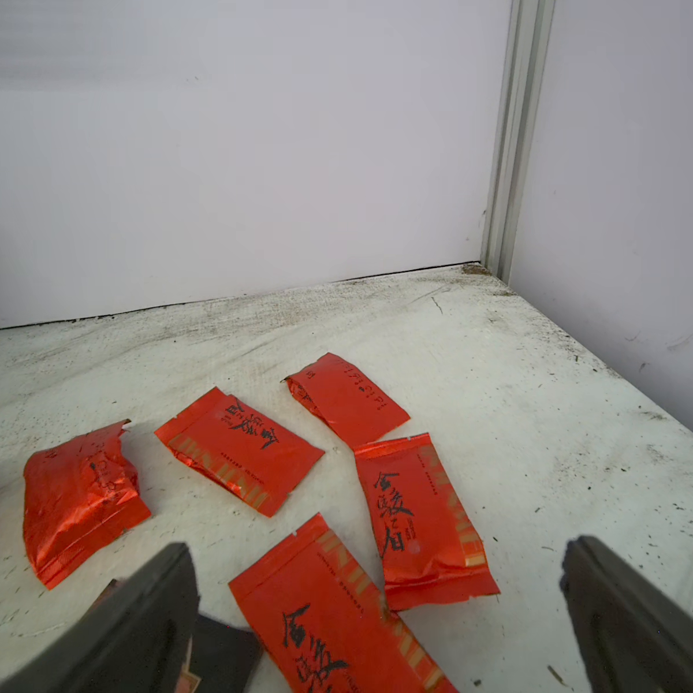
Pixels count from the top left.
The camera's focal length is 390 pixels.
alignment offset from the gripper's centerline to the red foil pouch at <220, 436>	11 centimetres left, then 9 centimetres down
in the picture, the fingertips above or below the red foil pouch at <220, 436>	below
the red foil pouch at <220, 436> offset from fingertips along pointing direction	15 centimetres
